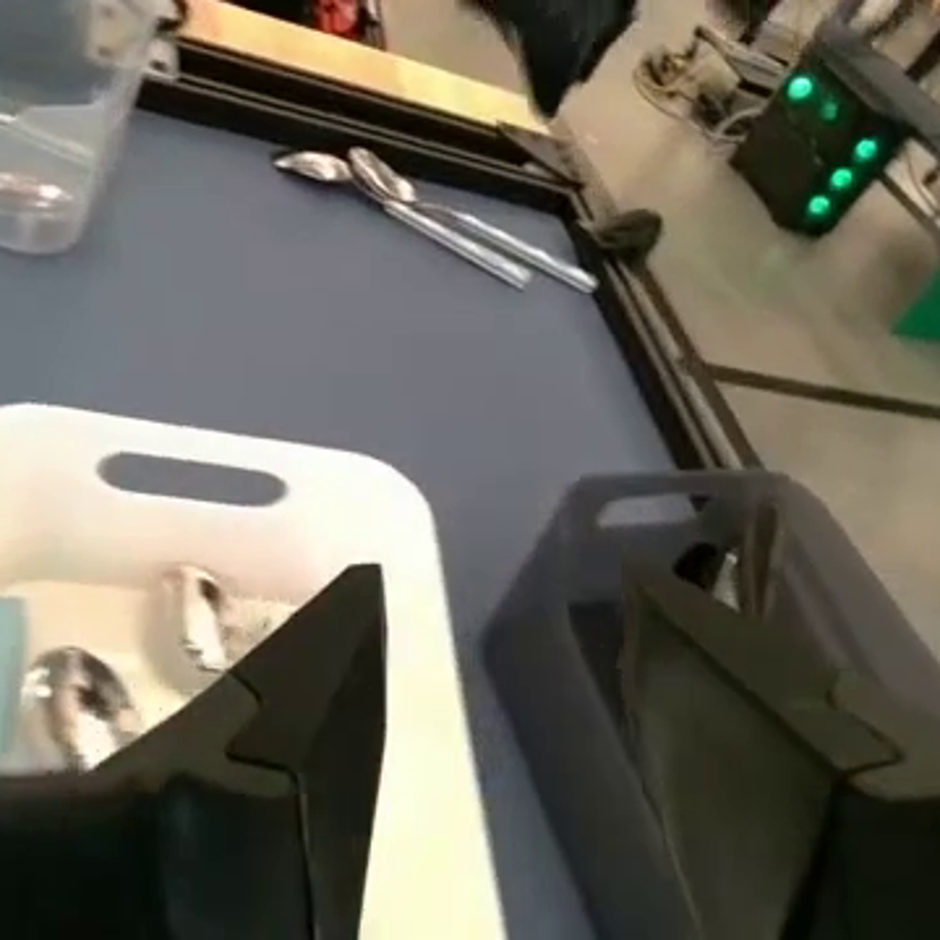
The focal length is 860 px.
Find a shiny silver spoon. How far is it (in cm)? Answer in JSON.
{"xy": [79, 719], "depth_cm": 23.9}
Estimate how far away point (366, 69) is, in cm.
63.0
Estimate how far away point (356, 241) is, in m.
0.50
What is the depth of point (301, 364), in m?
0.41
